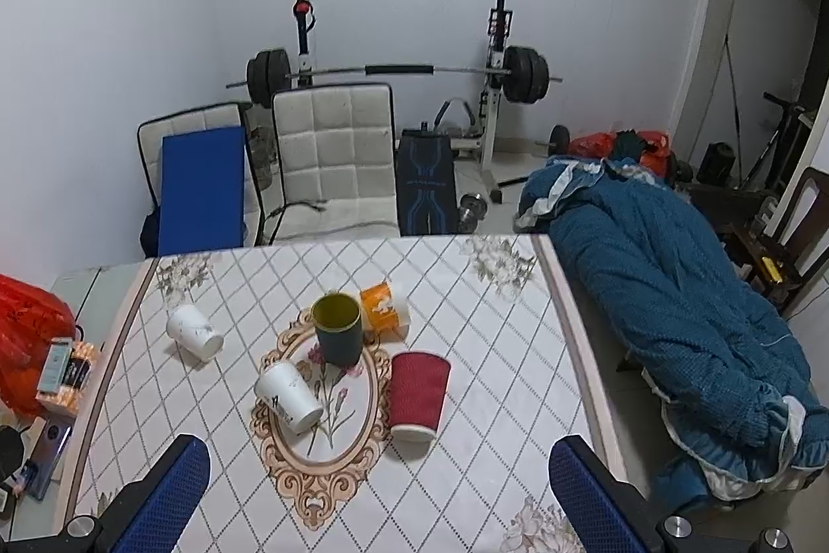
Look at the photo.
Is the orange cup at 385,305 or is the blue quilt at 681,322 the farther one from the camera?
The blue quilt, it's more distant.
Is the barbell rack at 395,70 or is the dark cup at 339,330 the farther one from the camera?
The barbell rack, it's more distant.
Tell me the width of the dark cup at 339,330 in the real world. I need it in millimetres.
Around 64 millimetres across.
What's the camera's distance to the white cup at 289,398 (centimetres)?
Around 54.3 centimetres.
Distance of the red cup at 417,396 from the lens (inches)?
20.8 inches, roughly.
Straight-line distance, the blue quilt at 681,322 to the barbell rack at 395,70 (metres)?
It comes to 1.655 metres.
